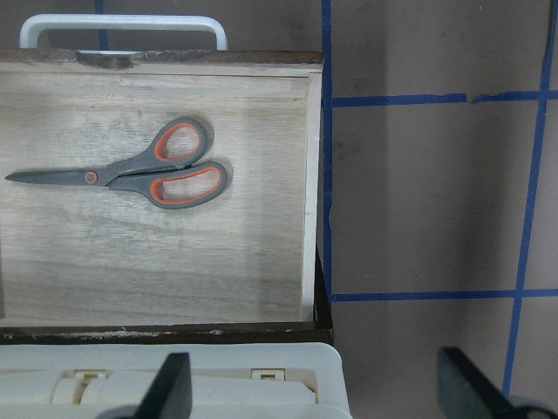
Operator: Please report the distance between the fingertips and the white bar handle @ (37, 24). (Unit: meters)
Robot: 0.33
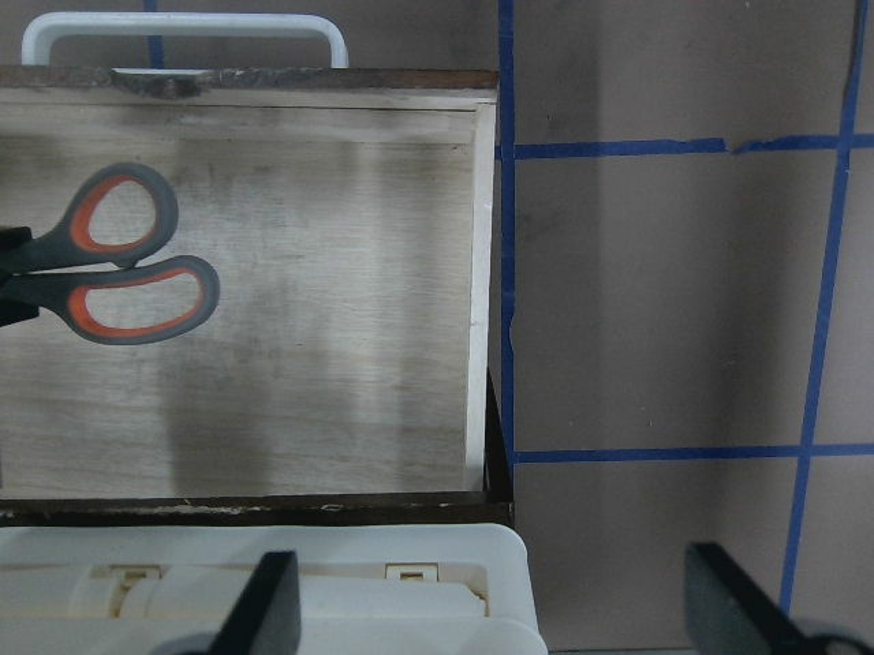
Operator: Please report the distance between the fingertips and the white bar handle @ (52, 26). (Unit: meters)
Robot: 0.34
